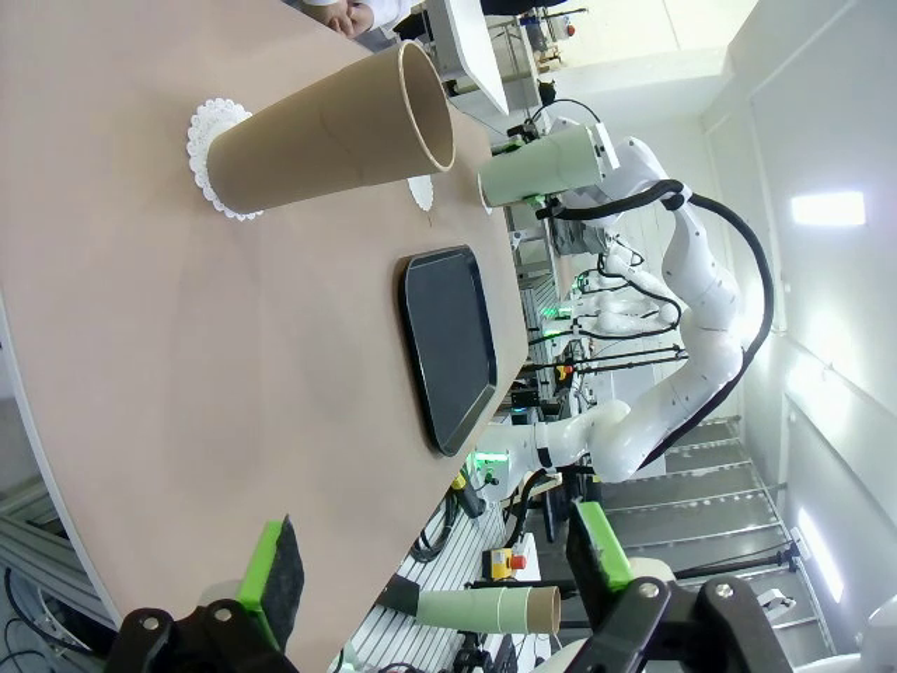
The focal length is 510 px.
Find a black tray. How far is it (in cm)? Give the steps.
Location: (440, 288)
Edges: (432, 253), (468, 433)
Size in pixels = sqrt((468 - 432)^2 + (433 - 253)^2) = 184 px
Actual size ≈ 26.1 cm
Distance from the camera = focal length * actual size / size in pixels = 510 * 26.1 / 184 = 72.3 cm
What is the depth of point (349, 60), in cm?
53.8
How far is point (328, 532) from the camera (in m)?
0.40
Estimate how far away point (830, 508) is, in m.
2.82
